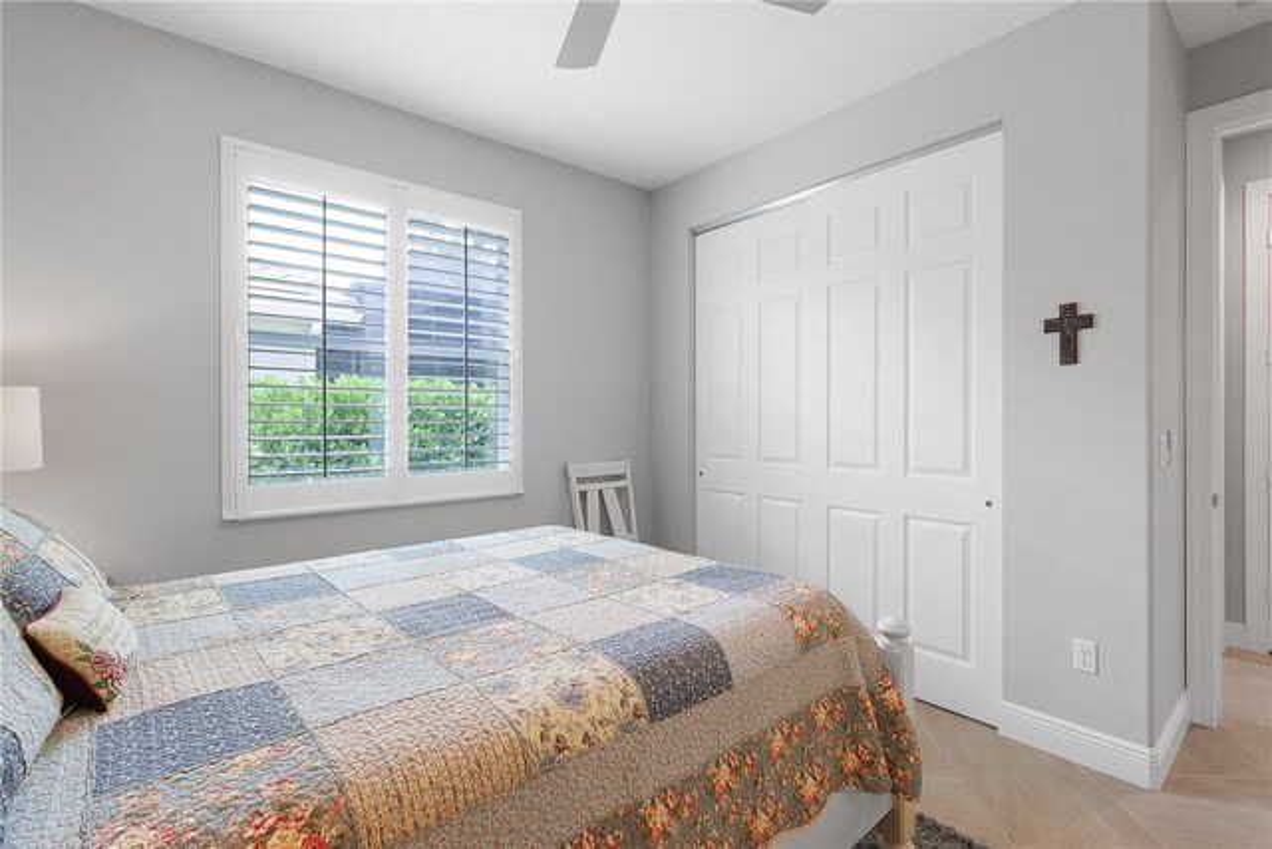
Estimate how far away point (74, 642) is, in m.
1.103
